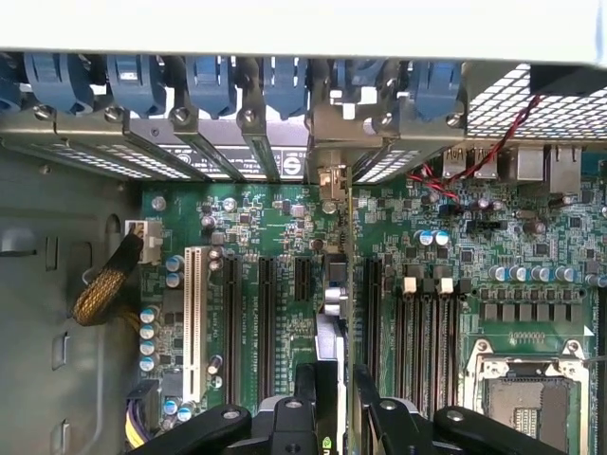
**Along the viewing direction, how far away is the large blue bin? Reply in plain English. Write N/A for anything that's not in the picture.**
N/A

**At which pixel can you see the processor socket, and how far away, in centimetres? Write N/A for anything that's not in the picture.**
(x=526, y=397), 22.1cm

